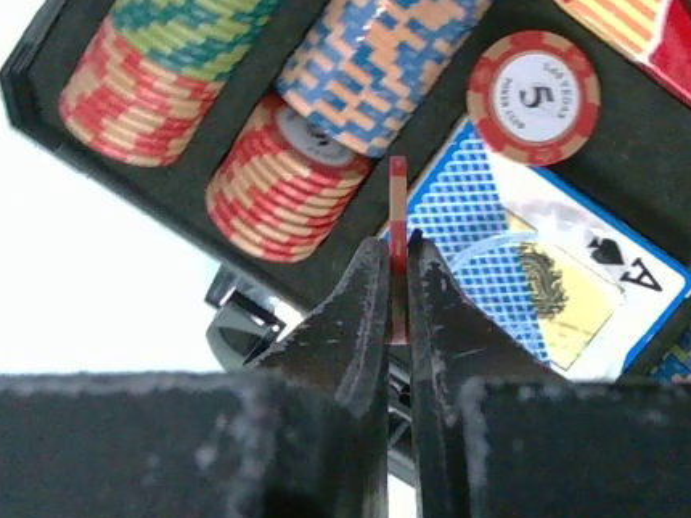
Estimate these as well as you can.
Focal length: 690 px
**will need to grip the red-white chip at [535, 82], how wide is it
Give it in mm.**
To grasp the red-white chip at [535, 82], the gripper must open about 40 mm.

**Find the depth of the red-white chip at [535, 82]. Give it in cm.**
Measured from the camera, the red-white chip at [535, 82] is 20.4 cm away.

